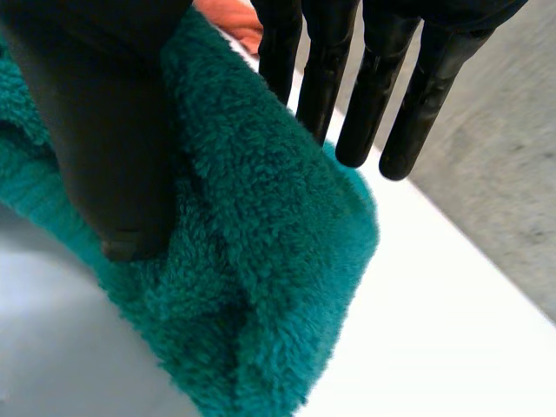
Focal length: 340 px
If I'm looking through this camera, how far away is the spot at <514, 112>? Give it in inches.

20.8

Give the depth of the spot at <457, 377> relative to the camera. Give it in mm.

213

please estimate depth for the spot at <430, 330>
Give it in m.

0.237

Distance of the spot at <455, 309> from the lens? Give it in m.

0.292

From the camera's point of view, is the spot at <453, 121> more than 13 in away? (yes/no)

yes

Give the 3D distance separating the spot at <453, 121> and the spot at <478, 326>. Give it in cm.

40.3

